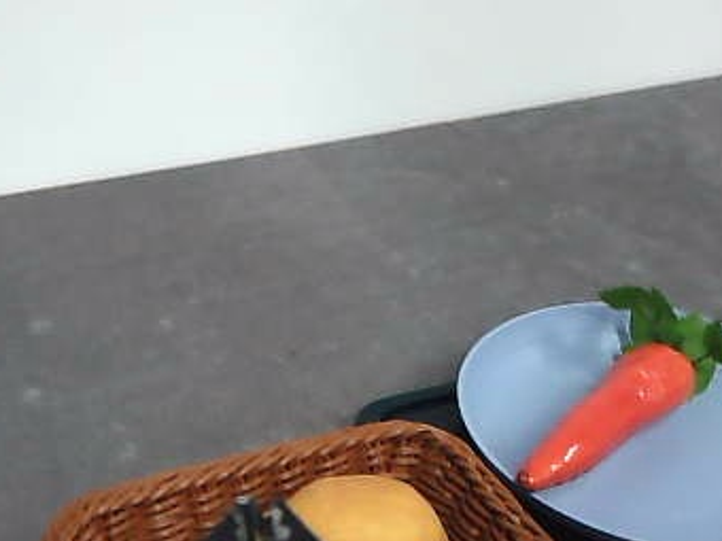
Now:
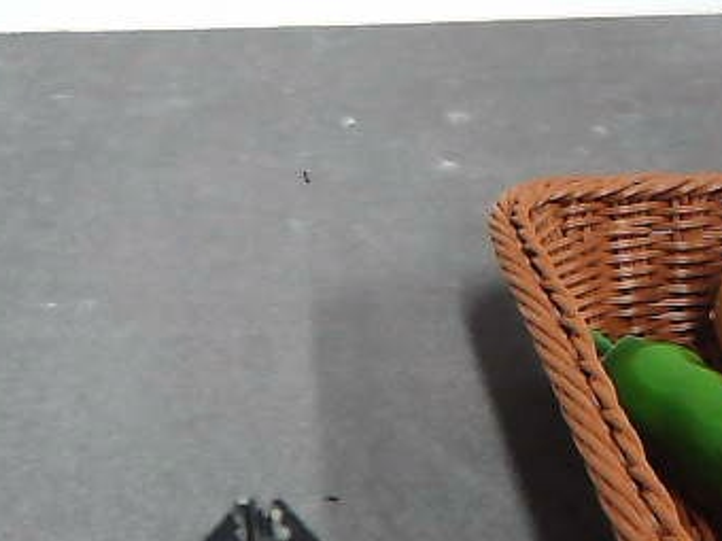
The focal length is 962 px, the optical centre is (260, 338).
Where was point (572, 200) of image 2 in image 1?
[111, 513]
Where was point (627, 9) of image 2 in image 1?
[187, 156]
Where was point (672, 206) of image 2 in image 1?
[193, 497]
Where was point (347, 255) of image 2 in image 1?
out of view
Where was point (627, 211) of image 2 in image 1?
[159, 508]
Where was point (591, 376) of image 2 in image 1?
out of view
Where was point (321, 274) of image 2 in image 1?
out of view
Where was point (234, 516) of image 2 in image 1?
on the gripper
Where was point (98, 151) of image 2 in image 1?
out of view
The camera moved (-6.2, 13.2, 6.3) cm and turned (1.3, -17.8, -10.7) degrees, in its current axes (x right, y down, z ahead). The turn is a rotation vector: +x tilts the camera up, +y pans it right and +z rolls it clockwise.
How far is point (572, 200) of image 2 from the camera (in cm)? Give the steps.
Same point in image 1: (111, 513)
Lens distortion: small
Corrected for the turn = (111, 513) rotated by (-1.3, 17.8, 10.7) degrees = (378, 532)
Disparity in y = 532 − 200 = 332 px
Pixels from centre = 532 − 338 = 194 px
Depth = (focal length × move down − pixels from centre × move ahead) / disparity = (962 × 13.2 − 194 × 6.3) / 332 = (12698.4 − 1222.2) / 332 = 11476.2 / 332 = 34.6 cm
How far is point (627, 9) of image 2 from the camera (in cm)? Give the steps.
Same point in image 1: (187, 156)
Lens distortion: small
Corrected for the turn = (187, 156) rotated by (-1.3, 17.8, 10.7) degrees = (523, 191)
Disparity in y = 191 − 9 = 182 px
Pixels from centre = 191 − 338 = -147 px
Depth = (focal length × move down − pixels from centre × move ahead) / disparity = (962 × 13.2 − (-147) × 6.3) / 182 = (12698.4 − (-926.1)) / 182 = 13624.5 / 182 = 74.9 cm
